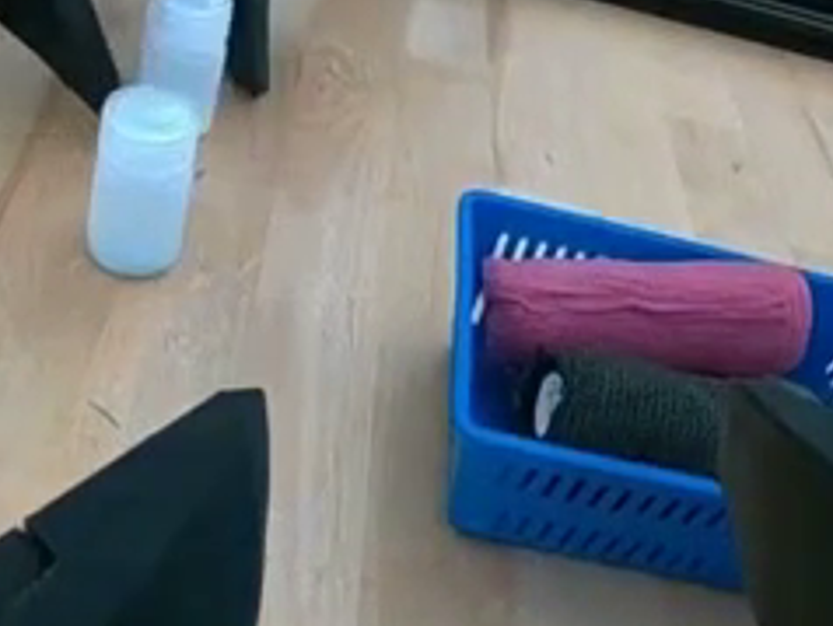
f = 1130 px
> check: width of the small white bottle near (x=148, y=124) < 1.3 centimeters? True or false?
false
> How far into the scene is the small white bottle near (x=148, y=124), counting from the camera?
Its depth is about 37.9 centimeters.
